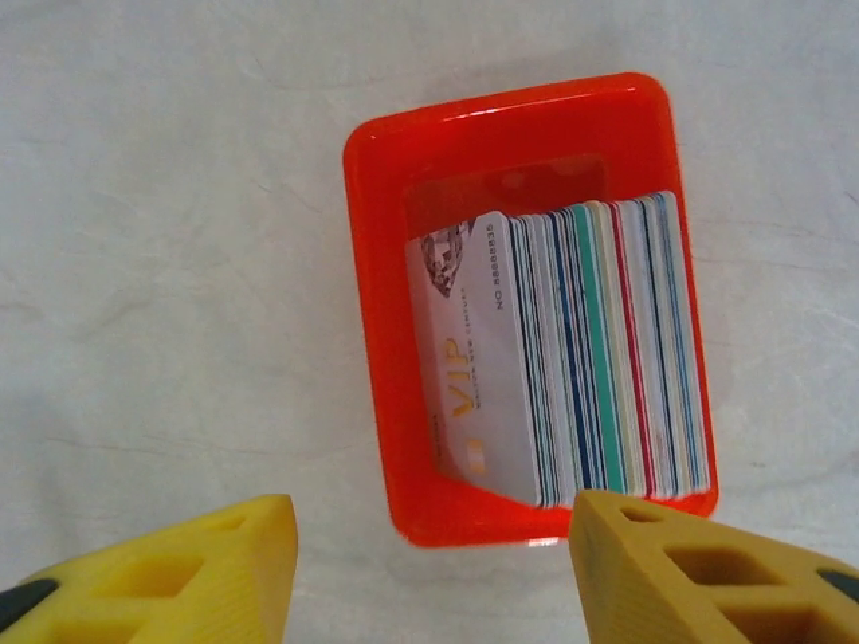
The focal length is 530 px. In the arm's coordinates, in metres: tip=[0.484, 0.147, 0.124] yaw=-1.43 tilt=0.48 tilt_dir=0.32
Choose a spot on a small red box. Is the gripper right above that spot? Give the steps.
Small red box: pixel (368, 334)
Going straight down, the gripper lands at: (454, 433)
Offset right in the picture ≈ -0.024 m
Offset up in the picture ≈ 0.033 m
Picture right, in the arm's axes = (cos(yaw), sin(yaw)) = (cos(-1.43), sin(-1.43)) = (0.140, -0.990)
Picture up, in the arm's axes = (-sin(yaw), cos(yaw)) = (0.990, 0.140)
Move = offset right × picture right + offset up × picture up = -0.024 × (0.140, -0.990) + 0.033 × (0.990, 0.140) = (0.029, 0.028) m
Goal = tip + move = (0.484, 0.147) + (0.029, 0.028) = (0.513, 0.175) m
Distance to move = √(0.029² + 0.028²) = 0.040 m
Lined up (within 0.02 m)? 0.040 ≥ 0.02, so no
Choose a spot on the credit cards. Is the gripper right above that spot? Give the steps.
Credit cards: pixel (563, 364)
Going straight down, the gripper lands at: (454, 433)
Offset right in the picture ≈ 0.031 m
Offset up in the picture ≈ 0.024 m
Picture right, in the arm's axes = (cos(yaw), sin(yaw)) = (cos(-1.43), sin(-1.43)) = (0.140, -0.990)
Picture up, in the arm's axes = (-sin(yaw), cos(yaw)) = (0.990, 0.140)
Move = offset right × picture right + offset up × picture up = 0.031 × (0.140, -0.990) + 0.024 × (0.990, 0.140) = (0.028, -0.027) m
Goal = tip + move = (0.484, 0.147) + (0.028, -0.027) = (0.512, 0.120) m
Distance to move = √(0.028² + (-0.027)²) = 0.039 m
Lined up (within 0.02 m)? 0.039 ≥ 0.02, so no
